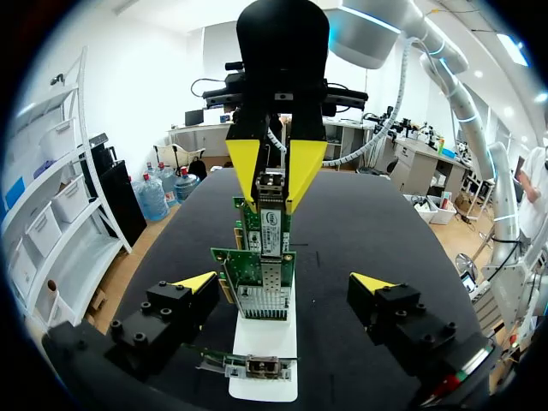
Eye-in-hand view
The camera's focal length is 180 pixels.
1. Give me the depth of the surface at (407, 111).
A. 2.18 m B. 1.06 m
A. 2.18 m
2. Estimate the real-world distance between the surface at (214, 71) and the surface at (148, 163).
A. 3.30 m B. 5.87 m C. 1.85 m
C. 1.85 m
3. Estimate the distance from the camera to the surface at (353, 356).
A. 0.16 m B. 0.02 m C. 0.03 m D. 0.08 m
A. 0.16 m
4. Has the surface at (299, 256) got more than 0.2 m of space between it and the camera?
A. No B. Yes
B. Yes
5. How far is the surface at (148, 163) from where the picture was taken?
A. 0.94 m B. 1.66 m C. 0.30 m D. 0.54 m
B. 1.66 m
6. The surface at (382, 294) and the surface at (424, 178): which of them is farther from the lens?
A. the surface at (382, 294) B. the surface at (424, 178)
B. the surface at (424, 178)
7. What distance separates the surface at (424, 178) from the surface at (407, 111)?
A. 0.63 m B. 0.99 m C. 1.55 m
C. 1.55 m
